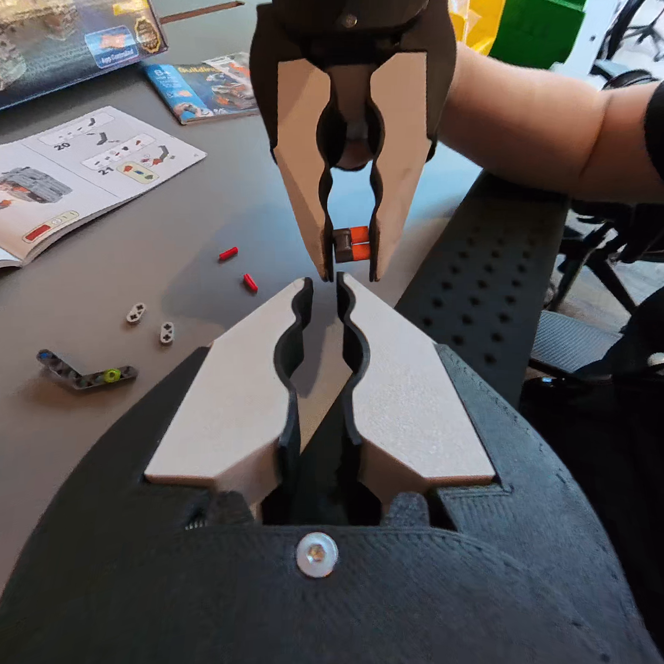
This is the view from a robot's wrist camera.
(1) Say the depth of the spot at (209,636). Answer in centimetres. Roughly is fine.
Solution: around 5 cm
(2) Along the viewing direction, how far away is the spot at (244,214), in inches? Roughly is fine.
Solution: around 12 in
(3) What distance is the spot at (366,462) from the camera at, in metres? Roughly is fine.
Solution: around 0.07 m
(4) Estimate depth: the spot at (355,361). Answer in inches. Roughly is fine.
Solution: around 4 in
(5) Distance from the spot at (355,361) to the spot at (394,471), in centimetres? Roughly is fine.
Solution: around 4 cm
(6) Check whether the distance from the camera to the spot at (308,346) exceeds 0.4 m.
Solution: no
